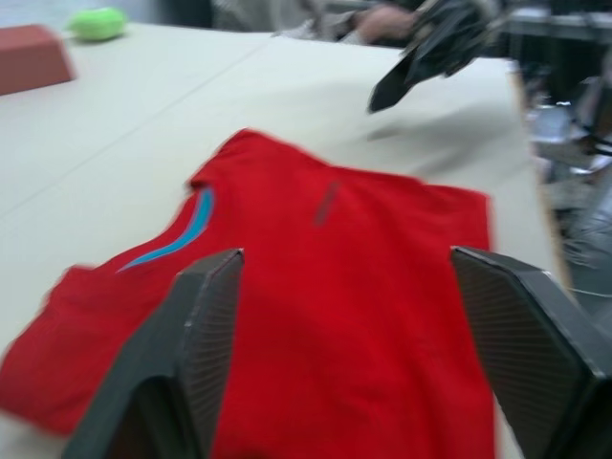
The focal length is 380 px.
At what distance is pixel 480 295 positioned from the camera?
0.086 metres

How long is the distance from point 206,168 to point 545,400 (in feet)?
1.014

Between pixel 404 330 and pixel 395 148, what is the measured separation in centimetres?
21.4

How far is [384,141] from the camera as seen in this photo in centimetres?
37.6

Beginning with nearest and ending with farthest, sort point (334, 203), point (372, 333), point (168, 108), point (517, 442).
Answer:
point (517, 442)
point (372, 333)
point (334, 203)
point (168, 108)

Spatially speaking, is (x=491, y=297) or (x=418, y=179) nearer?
(x=491, y=297)

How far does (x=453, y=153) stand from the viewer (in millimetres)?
358

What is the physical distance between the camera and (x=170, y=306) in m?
0.068

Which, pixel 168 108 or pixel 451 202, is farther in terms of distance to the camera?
pixel 168 108

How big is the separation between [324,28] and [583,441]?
101.3 centimetres

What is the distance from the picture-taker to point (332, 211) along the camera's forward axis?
27.9cm

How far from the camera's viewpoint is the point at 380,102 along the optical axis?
14.42 inches

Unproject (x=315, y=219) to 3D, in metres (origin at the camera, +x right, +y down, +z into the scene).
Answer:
(0.006, -0.006, 0.272)

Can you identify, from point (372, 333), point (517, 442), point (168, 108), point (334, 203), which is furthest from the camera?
point (168, 108)

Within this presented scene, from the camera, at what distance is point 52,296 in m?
0.213

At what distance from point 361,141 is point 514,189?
0.480ft

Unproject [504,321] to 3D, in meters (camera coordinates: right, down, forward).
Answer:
(0.040, 0.019, 0.075)

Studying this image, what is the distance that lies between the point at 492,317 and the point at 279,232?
19.1 cm

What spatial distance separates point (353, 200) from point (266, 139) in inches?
5.17

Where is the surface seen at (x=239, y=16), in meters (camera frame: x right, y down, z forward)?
(-0.167, -0.530, 0.936)

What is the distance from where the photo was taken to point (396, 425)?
0.544ft

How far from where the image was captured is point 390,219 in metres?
0.272

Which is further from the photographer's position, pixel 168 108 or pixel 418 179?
pixel 168 108
